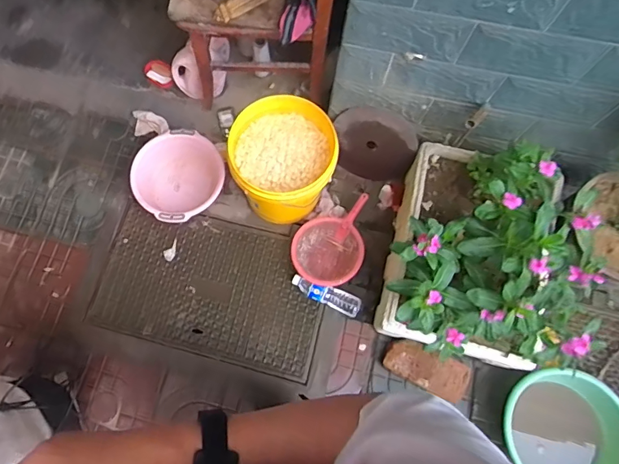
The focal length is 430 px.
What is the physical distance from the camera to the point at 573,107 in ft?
3.622

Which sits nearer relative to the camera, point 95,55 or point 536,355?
point 536,355

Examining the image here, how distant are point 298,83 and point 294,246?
569 millimetres

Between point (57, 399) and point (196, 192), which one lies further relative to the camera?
point (196, 192)

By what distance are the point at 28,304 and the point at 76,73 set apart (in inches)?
34.07

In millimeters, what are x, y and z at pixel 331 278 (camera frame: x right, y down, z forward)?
(63, 146, 1371)

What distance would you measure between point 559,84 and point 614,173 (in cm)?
29.1

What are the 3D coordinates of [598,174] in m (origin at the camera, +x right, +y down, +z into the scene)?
(0.738, -0.148, 1.208)

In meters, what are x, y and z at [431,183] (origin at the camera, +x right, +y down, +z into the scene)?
(0.355, -0.144, 1.323)

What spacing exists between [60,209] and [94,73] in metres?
0.530

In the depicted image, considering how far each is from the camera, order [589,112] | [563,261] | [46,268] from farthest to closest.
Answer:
[46,268]
[589,112]
[563,261]

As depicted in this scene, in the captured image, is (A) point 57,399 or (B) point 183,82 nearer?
(A) point 57,399

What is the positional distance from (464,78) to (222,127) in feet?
2.629

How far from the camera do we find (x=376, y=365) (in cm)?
130.3

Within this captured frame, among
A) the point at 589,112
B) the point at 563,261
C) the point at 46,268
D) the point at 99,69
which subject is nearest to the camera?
the point at 563,261

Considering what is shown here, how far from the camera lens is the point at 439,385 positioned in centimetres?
122.2

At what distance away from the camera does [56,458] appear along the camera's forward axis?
31.5 cm

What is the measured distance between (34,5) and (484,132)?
1702mm

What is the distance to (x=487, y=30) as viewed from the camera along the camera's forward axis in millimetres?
956

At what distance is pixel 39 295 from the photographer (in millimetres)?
1346

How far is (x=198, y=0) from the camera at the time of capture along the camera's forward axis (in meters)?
1.102

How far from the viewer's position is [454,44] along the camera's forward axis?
3.306 ft

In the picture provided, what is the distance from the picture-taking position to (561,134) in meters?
1.200
